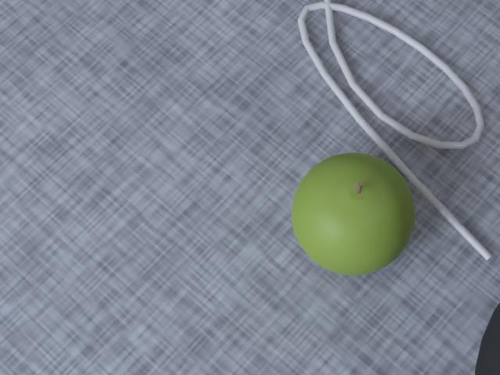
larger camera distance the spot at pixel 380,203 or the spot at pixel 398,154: The spot at pixel 398,154.
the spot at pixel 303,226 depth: 49.9 cm.
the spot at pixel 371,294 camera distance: 52.9 cm.
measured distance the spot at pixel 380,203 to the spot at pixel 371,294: 6.6 cm.
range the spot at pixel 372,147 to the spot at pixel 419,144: 2.8 cm.
